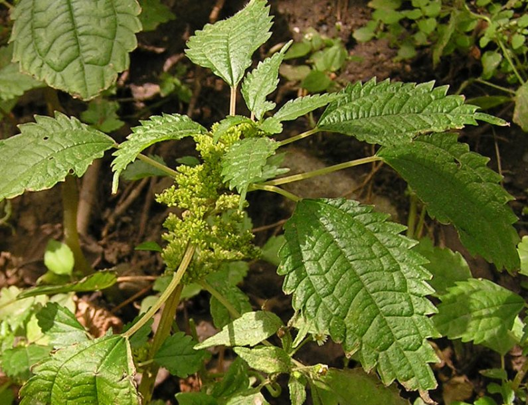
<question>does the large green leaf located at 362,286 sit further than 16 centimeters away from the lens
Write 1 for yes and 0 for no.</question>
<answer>1</answer>
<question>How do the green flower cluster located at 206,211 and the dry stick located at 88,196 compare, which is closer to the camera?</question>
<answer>The green flower cluster.</answer>
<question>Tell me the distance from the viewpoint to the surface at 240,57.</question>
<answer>34.1 centimeters.</answer>
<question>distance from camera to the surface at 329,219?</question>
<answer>31.5 centimeters.</answer>
